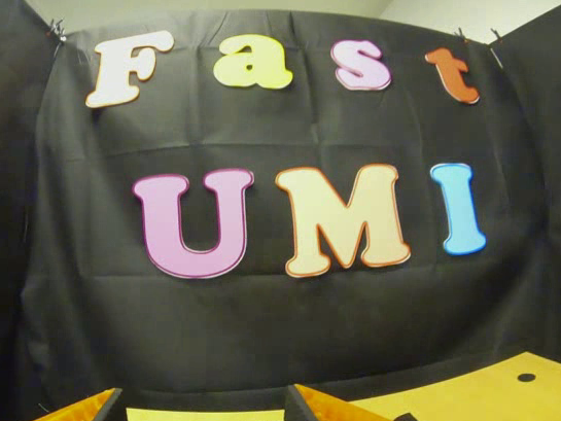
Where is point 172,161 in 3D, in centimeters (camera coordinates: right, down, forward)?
(-28.0, -15.2, 81.9)

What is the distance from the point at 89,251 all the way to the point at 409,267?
2.790 ft

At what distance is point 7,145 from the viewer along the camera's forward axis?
61.5 centimetres

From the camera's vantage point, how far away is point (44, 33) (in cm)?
73.8

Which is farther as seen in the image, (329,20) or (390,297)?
(329,20)

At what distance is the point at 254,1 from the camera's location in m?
1.697

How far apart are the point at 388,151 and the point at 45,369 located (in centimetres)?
117.4

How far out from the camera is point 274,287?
0.765 m

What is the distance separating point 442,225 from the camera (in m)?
0.810

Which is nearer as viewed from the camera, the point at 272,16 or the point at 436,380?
the point at 436,380

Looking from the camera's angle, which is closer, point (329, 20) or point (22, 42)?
point (22, 42)

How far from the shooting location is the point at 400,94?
0.896m

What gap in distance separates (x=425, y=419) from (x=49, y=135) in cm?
127.8

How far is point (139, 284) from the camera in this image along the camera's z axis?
749 mm

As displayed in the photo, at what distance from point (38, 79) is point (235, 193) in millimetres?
773

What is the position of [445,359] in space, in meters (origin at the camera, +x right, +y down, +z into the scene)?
(0.496, 0.450, 0.752)

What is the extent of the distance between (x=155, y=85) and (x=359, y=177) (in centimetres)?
65.2

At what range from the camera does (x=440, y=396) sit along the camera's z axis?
0.527m

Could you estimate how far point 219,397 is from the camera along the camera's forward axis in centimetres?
70.1

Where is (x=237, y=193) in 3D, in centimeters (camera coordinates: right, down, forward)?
(-10.5, -4.9, 79.5)

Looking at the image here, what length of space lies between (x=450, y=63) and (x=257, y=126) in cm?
76.4
